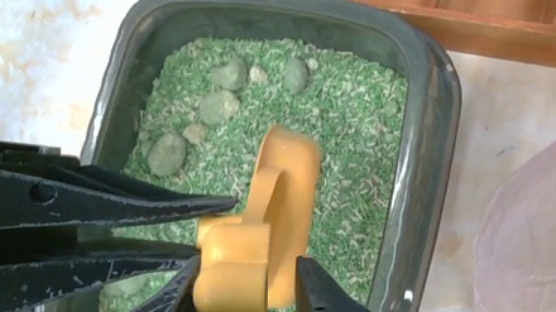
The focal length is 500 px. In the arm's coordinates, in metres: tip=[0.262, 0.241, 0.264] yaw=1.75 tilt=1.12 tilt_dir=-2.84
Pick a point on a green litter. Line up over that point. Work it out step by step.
Green litter: pixel (350, 102)
Spot straight below the gripper: (255, 265)
Error right in the picture ~ 0.016 m
Error up in the picture ~ 0.151 m
Picture right, in the arm's axes = (cos(yaw), sin(yaw)) = (cos(1.75), sin(1.75)) = (-0.178, 0.984)
Picture up, in the arm's axes = (-sin(yaw), cos(yaw)) = (-0.984, -0.178)
Move = error right * picture right + error up * picture up = 0.016 * (-0.178, 0.984) + 0.151 * (-0.984, -0.178) = (-0.151, -0.011) m
Goal = tip + move = (0.262, 0.241) + (-0.151, -0.011) = (0.111, 0.230) m
Distance to move = sqrt((-0.151)**2 + (-0.011)**2) = 0.151 m
Lined up before the move (within 0.02 m)? 0.151 >= 0.02, so no
